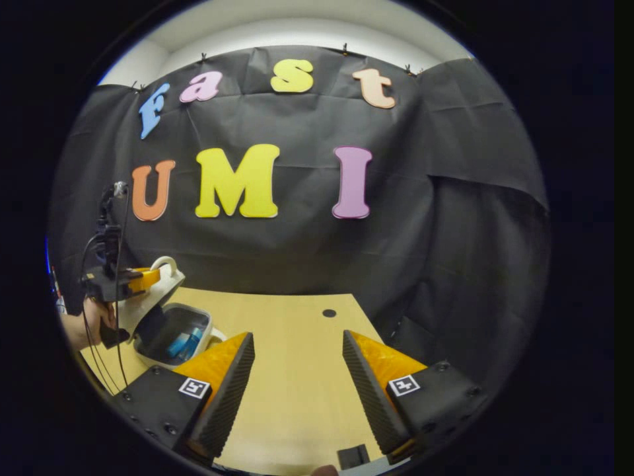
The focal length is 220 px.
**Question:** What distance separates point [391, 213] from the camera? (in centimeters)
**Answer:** About 90.8 centimeters.

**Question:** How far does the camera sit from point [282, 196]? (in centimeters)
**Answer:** About 80.2 centimeters.

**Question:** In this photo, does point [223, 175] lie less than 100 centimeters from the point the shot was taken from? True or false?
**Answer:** True.

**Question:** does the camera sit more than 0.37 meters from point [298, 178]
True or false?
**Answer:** True.

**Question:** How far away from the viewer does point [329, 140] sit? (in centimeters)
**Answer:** About 78.4 centimeters.

